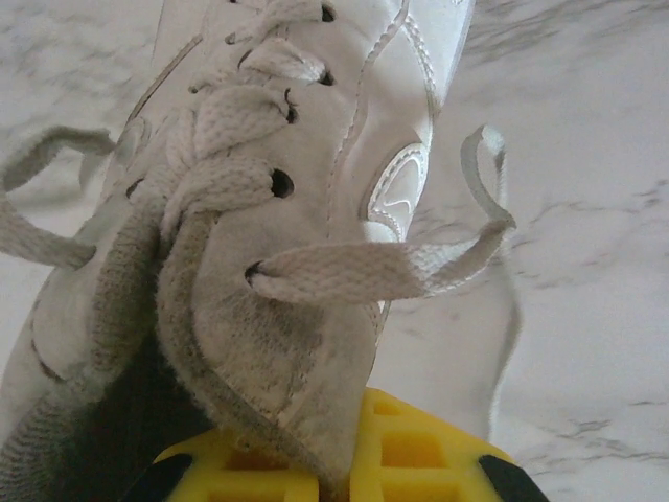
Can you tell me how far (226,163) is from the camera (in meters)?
0.066

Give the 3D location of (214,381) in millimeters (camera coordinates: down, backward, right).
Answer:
(18, -57, -17)

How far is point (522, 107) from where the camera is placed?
0.717ft

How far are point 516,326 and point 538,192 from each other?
0.233ft

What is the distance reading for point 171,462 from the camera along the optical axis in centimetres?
6.2

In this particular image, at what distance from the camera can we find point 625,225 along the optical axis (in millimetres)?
206

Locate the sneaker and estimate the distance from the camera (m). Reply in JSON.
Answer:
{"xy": [345, 126], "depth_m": 0.083}

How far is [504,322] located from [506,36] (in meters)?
0.155

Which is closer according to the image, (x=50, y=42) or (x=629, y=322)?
(x=629, y=322)

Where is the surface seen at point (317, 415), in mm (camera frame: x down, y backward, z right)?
(24, -62, -3)

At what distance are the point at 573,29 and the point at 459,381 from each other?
19.5 centimetres

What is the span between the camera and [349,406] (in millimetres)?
67

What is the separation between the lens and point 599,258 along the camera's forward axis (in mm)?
208

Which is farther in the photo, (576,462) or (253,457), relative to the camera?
(576,462)

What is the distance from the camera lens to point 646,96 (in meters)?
0.207

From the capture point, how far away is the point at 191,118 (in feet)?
0.231

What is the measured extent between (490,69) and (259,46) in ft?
0.608
